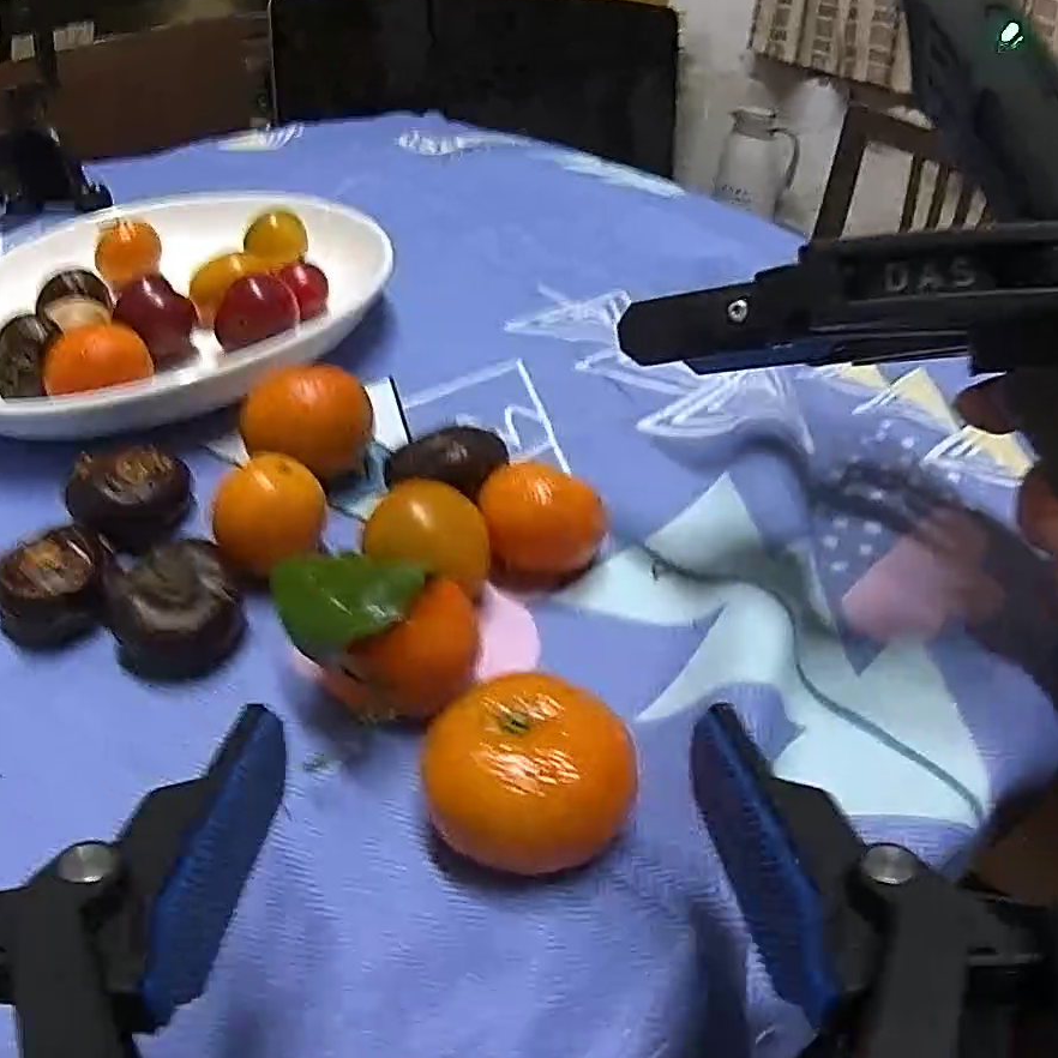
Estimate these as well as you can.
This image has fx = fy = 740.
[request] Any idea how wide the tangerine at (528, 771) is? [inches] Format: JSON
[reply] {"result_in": 1.7}
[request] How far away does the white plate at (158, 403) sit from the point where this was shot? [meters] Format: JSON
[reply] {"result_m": 0.253}
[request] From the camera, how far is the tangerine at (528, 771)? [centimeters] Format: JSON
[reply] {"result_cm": 13.4}
